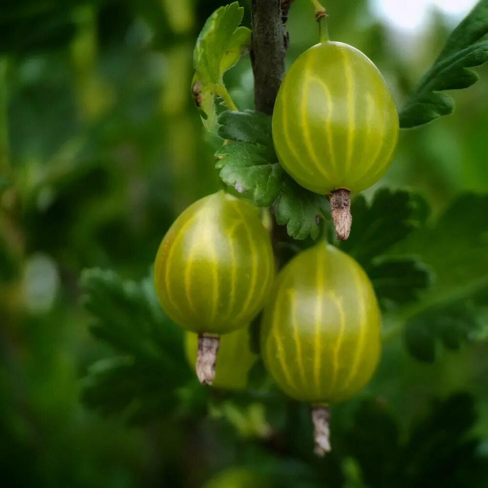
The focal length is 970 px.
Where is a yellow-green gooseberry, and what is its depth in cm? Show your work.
Position in the image: (322, 332)
Opposite edges: (319, 452), (323, 242)
Size in the image = sqrt((323 - 319)**2 + (452 - 242)**2) = 210 px
True size ~ 3.0 cm
Distance from the camera = focal length * true size / size in the image = 970 * 3.0 / 210 = 13.9 cm
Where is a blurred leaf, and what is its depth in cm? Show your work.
Position in the image: (138, 348)
Opposite edges: (112, 272), (149, 415)
Size in the image = sqrt((149 - 112)**2 + (415 - 272)**2) = 148 px
True size ~ 2.8 cm
Distance from the camera = focal length * true size / size in the image = 970 * 2.8 / 148 = 18.4 cm
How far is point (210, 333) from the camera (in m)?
0.138
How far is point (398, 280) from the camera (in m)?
0.162
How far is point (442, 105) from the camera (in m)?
0.142
